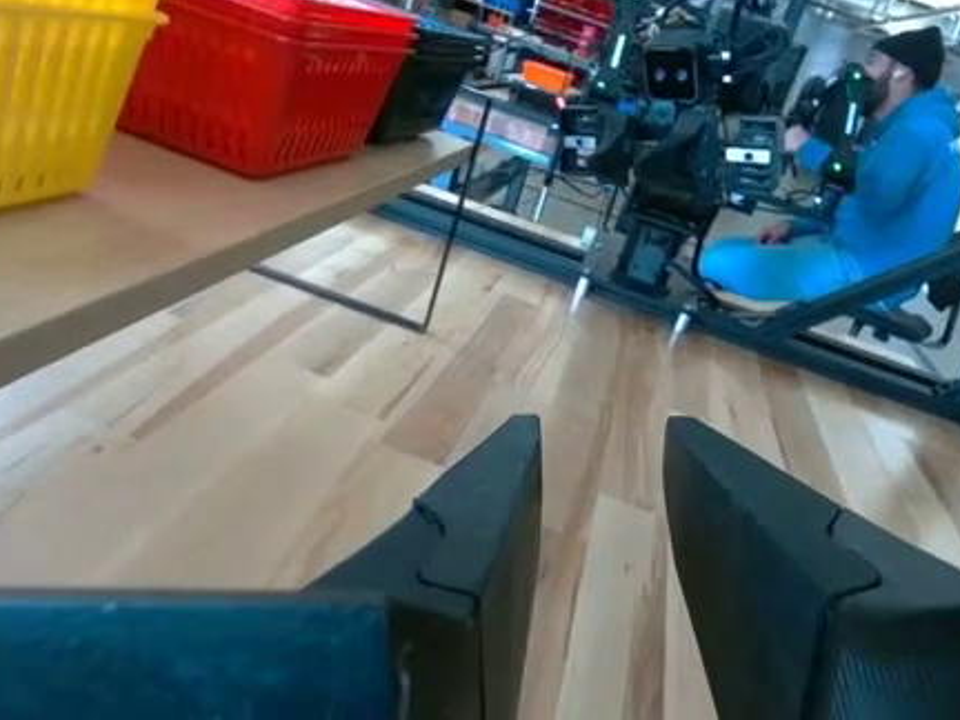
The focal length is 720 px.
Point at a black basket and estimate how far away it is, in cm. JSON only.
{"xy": [447, 54], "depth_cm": 40.4}
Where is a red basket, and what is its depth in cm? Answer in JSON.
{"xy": [256, 98], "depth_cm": 25.9}
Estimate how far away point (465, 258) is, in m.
0.727
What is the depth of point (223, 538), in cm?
30.9
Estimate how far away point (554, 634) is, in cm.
31.7
